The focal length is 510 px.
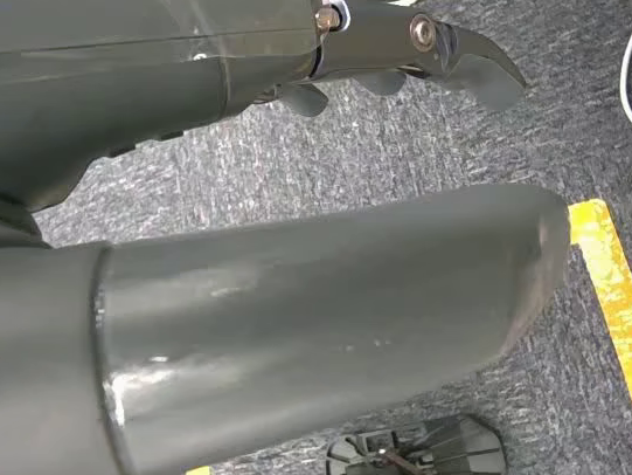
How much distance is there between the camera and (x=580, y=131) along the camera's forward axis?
0.574 m

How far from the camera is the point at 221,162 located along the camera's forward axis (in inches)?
32.78

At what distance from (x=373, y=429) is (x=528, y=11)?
0.583 m

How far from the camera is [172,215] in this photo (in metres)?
0.867

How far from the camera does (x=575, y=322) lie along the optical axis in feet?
1.801

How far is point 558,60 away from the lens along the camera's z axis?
1.962ft

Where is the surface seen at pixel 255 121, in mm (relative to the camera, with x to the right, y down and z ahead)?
(-93, -185, 813)

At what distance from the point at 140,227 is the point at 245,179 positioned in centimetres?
22.1

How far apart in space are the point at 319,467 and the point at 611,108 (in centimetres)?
59.3

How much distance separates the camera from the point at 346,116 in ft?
2.413

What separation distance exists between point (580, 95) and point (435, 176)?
0.205 metres

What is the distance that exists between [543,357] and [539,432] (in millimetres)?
85

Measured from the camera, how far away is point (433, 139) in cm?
66.5

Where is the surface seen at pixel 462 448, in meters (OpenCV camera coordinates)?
(0.175, 0.252, 0.588)

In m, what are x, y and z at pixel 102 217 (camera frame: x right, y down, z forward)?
(-0.376, -0.037, 0.947)

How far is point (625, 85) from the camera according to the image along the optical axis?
553 millimetres

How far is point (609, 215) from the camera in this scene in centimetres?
54.5

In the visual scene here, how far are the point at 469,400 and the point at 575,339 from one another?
0.147 metres
